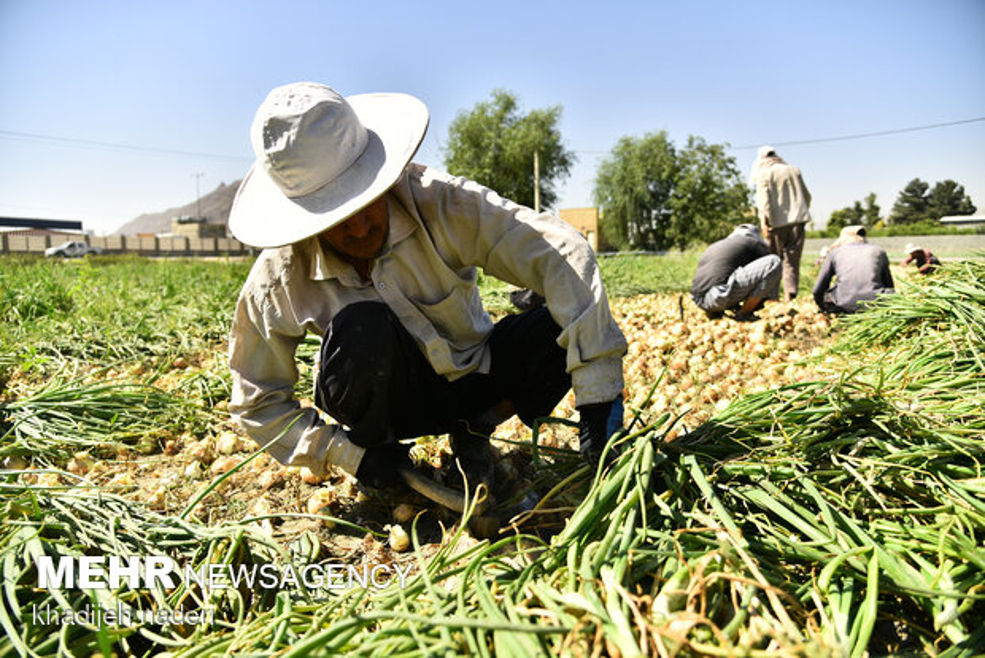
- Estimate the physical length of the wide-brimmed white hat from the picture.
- Probably 0.37 m.
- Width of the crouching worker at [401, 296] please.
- 0.62 m or so.
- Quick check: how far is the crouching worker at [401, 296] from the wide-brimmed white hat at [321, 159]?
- The distance is about 0.29 m.
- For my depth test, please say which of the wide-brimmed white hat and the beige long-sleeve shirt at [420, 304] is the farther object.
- I think the beige long-sleeve shirt.
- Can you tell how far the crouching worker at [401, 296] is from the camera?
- Around 1.36 m.
